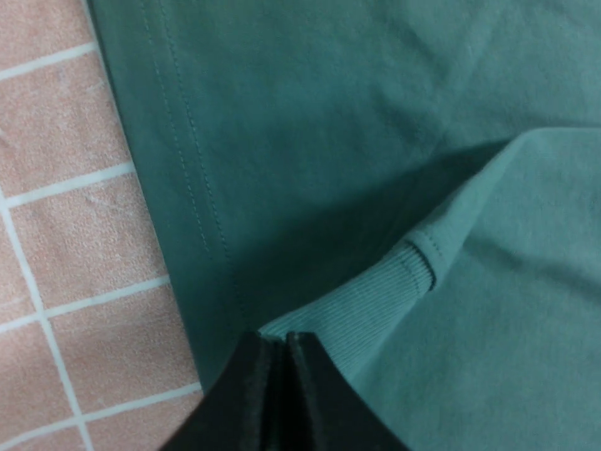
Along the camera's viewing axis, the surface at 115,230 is 18.1 centimetres out.
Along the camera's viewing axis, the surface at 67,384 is 18.7 centimetres out.
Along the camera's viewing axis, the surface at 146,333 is 18.5 centimetres out.
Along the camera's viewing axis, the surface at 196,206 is 17.9 centimetres out.
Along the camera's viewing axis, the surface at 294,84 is 17.5 centimetres out.
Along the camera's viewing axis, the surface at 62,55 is 17.4 centimetres out.
